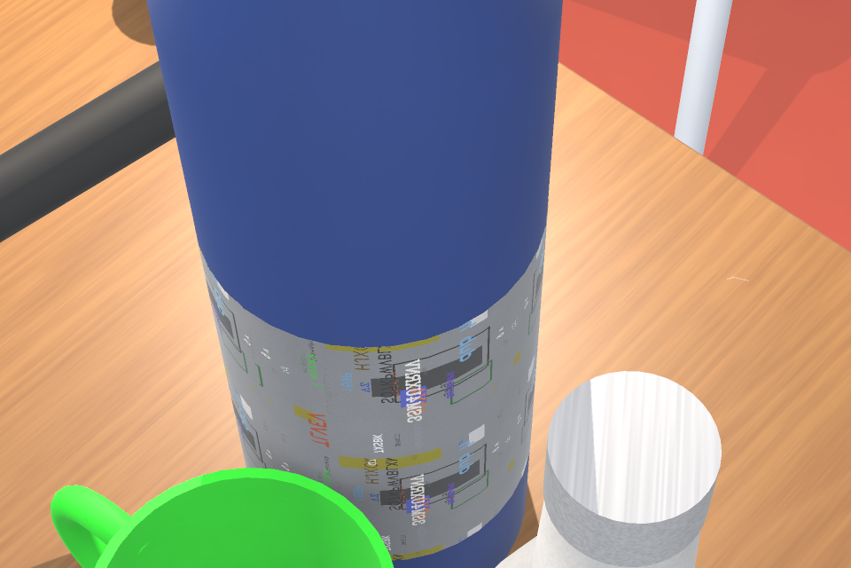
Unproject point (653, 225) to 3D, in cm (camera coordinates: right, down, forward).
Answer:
(8.2, -2.1, 60.4)

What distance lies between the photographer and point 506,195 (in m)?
0.367

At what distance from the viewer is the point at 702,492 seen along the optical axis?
0.935 feet

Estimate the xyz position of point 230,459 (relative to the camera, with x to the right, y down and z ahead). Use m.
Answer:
(-0.064, 0.058, 0.552)

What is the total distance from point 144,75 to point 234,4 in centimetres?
17.1

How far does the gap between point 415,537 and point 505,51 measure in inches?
7.34

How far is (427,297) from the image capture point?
1.245 ft

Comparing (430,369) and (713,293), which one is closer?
(430,369)

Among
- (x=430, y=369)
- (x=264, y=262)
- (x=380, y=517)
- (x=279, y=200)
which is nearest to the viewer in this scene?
(x=279, y=200)

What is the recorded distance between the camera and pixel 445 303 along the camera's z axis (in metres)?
0.384

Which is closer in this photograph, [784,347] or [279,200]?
[279,200]

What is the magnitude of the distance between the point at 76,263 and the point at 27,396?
5.6cm

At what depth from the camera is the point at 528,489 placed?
1.786ft

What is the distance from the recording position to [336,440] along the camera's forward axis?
0.431m

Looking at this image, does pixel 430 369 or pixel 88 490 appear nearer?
pixel 430 369

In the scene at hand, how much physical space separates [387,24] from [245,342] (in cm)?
12.1

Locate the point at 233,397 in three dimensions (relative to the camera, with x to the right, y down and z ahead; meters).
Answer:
(-0.053, 0.031, 0.462)

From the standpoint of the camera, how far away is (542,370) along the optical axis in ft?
1.869

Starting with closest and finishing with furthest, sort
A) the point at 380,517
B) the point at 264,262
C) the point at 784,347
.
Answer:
the point at 264,262 < the point at 380,517 < the point at 784,347

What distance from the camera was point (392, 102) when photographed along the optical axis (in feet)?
1.071

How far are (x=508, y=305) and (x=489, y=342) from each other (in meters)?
0.011

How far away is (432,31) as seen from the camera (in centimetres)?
32.2

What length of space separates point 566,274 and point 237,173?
0.845 feet
